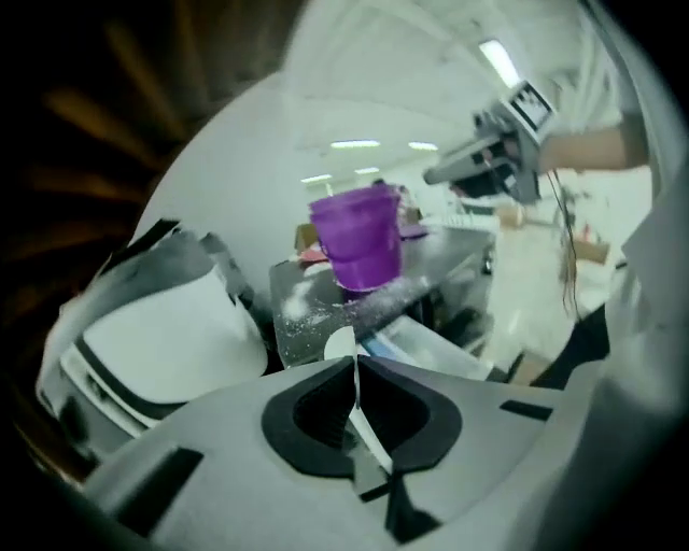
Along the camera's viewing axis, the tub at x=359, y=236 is 23.7 centimeters out.
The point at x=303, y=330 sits 22.6 centimeters from the camera.
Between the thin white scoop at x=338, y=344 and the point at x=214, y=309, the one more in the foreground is the thin white scoop at x=338, y=344.
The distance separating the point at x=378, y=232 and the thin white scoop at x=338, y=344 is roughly 17.1 centimeters.
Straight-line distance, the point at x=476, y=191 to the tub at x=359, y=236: 18.6 centimeters.
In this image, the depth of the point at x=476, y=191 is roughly 18.3 centimeters.
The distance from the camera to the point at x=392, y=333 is 26.6 centimeters.
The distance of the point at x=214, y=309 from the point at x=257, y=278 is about 121.0 centimeters.
